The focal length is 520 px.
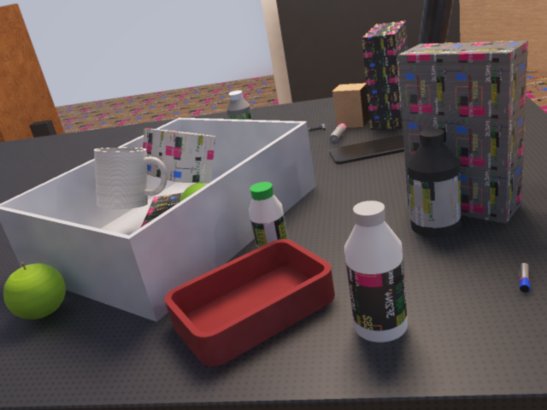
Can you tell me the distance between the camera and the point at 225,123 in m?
0.970

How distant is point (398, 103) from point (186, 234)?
24.49 inches

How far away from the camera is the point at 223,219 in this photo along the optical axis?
72.4cm

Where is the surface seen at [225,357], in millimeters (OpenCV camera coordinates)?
(-51, 163, 552)

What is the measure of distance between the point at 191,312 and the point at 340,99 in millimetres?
680

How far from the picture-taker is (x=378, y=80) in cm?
108.6

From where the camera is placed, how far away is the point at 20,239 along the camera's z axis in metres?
0.759

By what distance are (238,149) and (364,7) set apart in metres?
1.539

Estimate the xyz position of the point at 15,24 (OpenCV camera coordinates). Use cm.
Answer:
(-126.1, -88.5, 253.5)

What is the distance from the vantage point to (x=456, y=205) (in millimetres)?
692

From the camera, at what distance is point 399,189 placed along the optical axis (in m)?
0.856

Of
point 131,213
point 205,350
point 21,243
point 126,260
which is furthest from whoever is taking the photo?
point 131,213

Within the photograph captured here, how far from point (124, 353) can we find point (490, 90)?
541 mm

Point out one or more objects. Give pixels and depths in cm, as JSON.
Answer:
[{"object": "bottle", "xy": [375, 275], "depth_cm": 50.6}, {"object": "phone", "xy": [367, 149], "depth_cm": 101.6}, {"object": "box", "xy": [180, 155], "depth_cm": 80.5}]

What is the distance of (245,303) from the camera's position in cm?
63.9

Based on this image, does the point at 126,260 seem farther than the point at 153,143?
No

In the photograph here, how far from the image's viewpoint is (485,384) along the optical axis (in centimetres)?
47.0

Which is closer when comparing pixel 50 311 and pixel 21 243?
pixel 50 311
